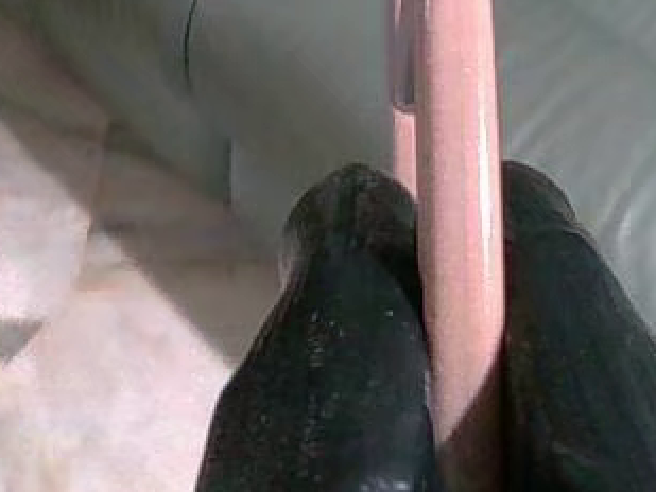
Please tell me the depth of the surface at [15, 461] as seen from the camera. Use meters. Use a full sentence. The camera sees the surface at [15, 461] at a depth of 0.762 meters.
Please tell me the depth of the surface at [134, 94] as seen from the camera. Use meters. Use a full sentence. The camera sees the surface at [134, 94] at a depth of 0.761 meters.
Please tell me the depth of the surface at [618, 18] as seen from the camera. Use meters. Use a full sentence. The camera sees the surface at [618, 18] at a depth of 0.582 meters.
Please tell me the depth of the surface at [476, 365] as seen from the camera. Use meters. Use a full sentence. The camera sees the surface at [476, 365] at a depth of 0.065 meters.
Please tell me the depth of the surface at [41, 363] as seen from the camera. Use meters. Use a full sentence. The camera sees the surface at [41, 363] at a depth of 0.809 meters.
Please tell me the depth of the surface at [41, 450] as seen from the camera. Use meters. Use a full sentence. The camera sees the surface at [41, 450] at a depth of 0.770 meters.
